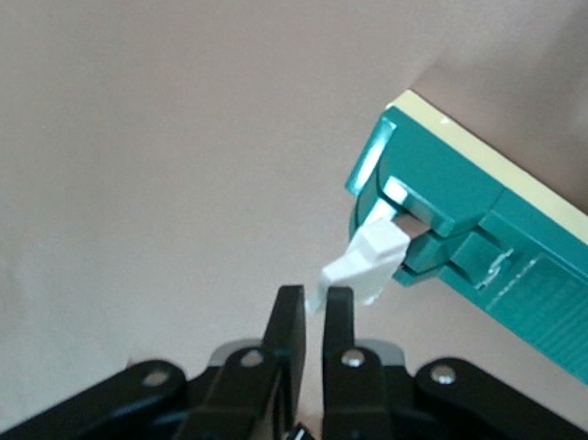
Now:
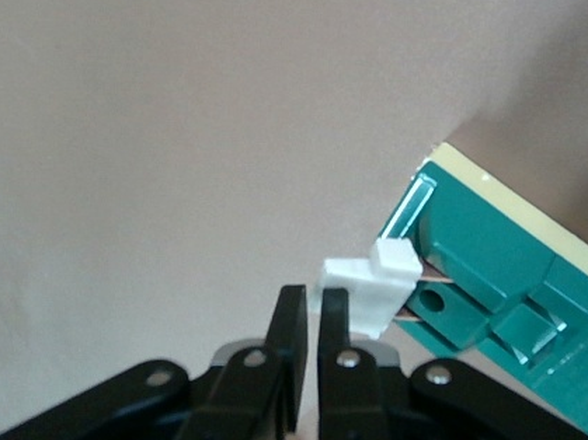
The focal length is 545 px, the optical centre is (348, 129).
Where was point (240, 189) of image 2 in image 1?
[223, 147]
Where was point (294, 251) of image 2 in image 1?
[274, 205]
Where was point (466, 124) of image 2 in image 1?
[428, 72]
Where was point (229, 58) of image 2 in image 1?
[211, 19]
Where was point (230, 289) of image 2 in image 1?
[216, 247]
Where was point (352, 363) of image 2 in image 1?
on the gripper
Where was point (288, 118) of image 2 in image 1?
[266, 75]
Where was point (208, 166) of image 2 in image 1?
[193, 126]
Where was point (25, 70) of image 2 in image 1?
[19, 41]
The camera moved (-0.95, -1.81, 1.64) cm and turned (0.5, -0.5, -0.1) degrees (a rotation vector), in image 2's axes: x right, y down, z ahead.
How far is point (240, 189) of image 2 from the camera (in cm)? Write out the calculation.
In image 1: (223, 147)
Lens distortion: small
Without the rotation = (223, 147) rotated by (-0.5, 0.5, 0.1) degrees = (228, 152)
Shift in y = 152 - 189 = -37 px
Pixels from centre = 152 - 129 = 23 px
Depth = (focal length × move down - pixels from centre × move ahead) / shift = (545 × (-1.81) - 23 × 1.64) / (-37) = (-986.45 - 37.72) / (-37) = -1024.17 / (-37) = 27.7 cm
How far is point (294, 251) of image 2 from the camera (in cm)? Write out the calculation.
In image 1: (274, 205)
Lens distortion: small
Without the rotation = (274, 205) rotated by (-0.5, 0.5, 0.1) degrees = (279, 210)
Shift in y = 210 - 251 = -41 px
Pixels from centre = 210 - 129 = 81 px
Depth = (focal length × move down - pixels from centre × move ahead) / shift = (545 × (-1.81) - 81 × 1.64) / (-41) = (-986.45 - 132.84) / (-41) = -1119.29 / (-41) = 27.3 cm
